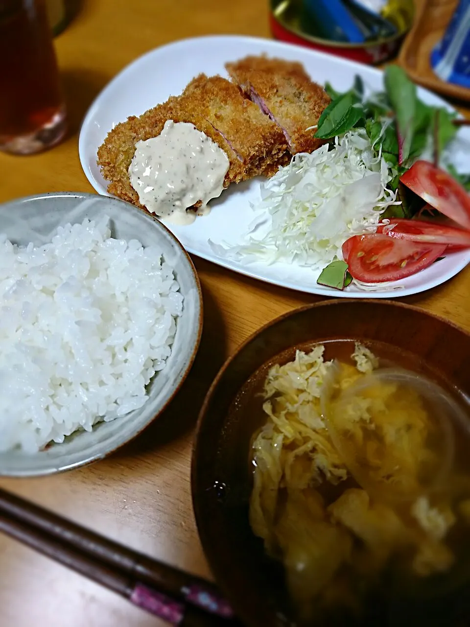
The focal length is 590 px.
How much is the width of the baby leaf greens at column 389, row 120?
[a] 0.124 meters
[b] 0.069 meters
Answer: [b]
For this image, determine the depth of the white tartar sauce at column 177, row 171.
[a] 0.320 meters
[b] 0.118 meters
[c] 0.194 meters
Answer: [a]
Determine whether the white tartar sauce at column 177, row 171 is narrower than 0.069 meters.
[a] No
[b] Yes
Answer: [b]
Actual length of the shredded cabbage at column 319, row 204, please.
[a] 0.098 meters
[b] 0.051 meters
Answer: [a]
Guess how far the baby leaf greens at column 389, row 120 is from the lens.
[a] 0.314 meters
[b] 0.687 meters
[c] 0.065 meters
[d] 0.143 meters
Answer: [a]
